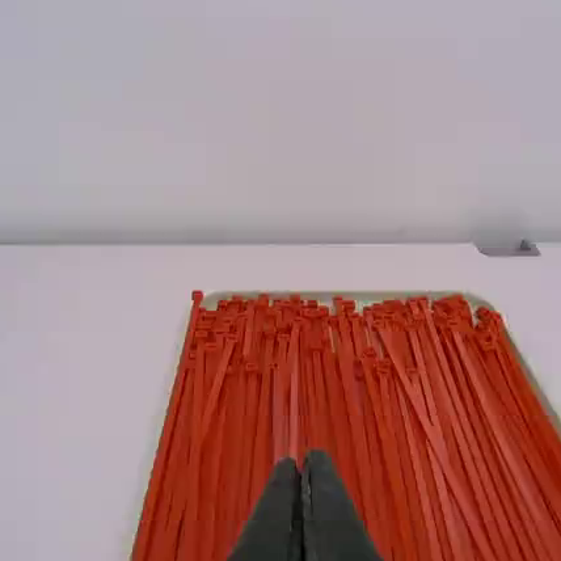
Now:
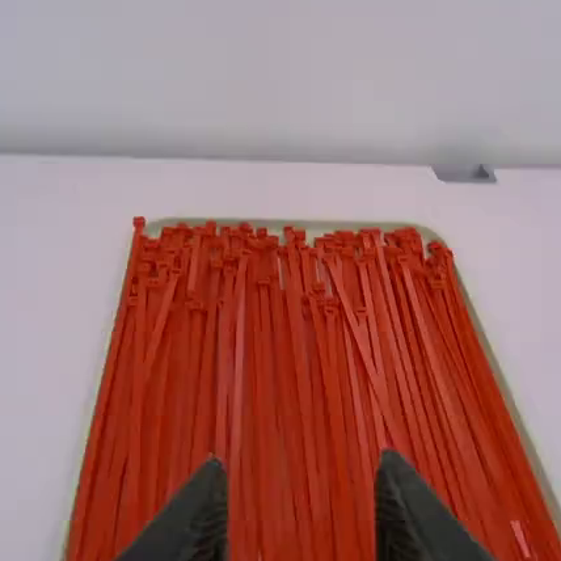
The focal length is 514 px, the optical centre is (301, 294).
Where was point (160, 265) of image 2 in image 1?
[217, 332]
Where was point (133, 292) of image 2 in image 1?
[191, 357]
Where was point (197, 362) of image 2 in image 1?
[253, 420]
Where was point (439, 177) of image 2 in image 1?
[482, 252]
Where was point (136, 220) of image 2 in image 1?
[195, 294]
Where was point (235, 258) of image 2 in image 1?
[287, 326]
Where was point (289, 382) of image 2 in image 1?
[344, 439]
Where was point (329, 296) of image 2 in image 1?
[381, 359]
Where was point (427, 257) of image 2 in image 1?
[477, 322]
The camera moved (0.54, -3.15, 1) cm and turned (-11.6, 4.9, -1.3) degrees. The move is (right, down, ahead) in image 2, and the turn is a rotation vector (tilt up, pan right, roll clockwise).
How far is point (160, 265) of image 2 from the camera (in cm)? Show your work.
Match in image 1: (217, 332)
Lens distortion: small
With the camera's turn undone = (217, 332) rotated by (11.6, -4.9, 1.3) degrees = (171, 225)
Shift in y = 225 − 265 = -40 px
Pixels from centre = 225 − 294 = -69 px
Depth = (focal length × move down − pixels from centre × move ahead) ÷ shift = (514 × (-3.15) − (-69) × 1) ÷ (-40) = (-1619.1 − (-69)) ÷ (-40) = -1550.1 ÷ (-40) = 38.8 cm
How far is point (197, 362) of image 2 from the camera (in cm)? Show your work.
Match in image 1: (253, 420)
Lens distortion: small
With the camera's turn undone = (253, 420) rotated by (11.6, -4.9, 1.3) degrees = (208, 313)
Shift in y = 313 − 362 = -49 px
Pixels from centre = 313 − 294 = 19 px
Depth = (focal length × move down − pixels from centre × move ahead) ÷ shift = (514 × (-3.15) − 19 × 1) ÷ (-49) = (-1619.1 − 19) ÷ (-49) = -1638.1 ÷ (-49) = 33.4 cm
